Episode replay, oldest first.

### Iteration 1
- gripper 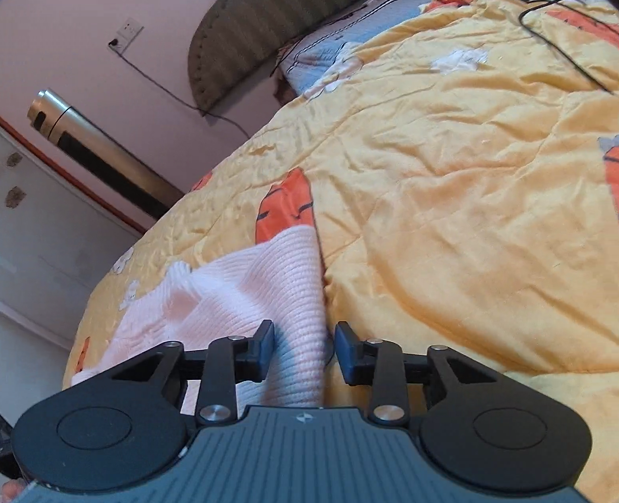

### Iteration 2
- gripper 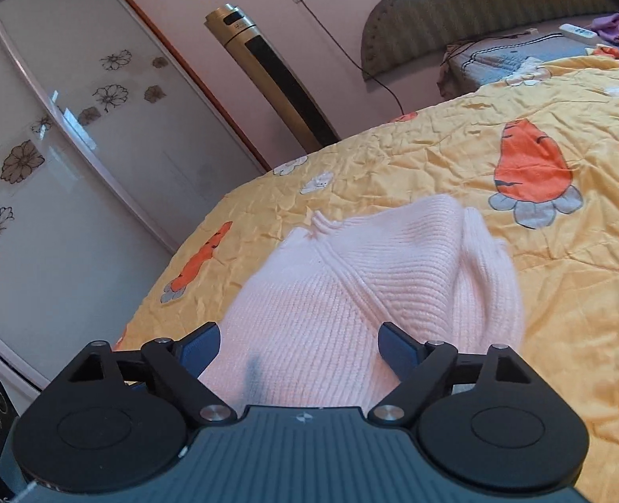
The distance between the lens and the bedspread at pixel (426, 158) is 0.375m.
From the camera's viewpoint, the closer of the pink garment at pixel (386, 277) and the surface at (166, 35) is the pink garment at pixel (386, 277).
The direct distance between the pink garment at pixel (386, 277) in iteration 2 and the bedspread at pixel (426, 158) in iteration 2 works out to 0.267m.
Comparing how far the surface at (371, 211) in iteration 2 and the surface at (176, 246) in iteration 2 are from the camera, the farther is the surface at (176, 246) in iteration 2.
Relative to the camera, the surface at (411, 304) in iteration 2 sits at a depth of 0.153m.
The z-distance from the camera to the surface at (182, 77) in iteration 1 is 0.955m.
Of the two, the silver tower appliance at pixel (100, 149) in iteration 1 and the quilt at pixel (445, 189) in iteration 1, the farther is the silver tower appliance.
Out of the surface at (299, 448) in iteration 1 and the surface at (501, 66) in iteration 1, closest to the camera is the surface at (299, 448) in iteration 1.
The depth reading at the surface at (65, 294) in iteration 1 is 0.883m.
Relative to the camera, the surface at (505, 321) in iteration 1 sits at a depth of 0.106m.
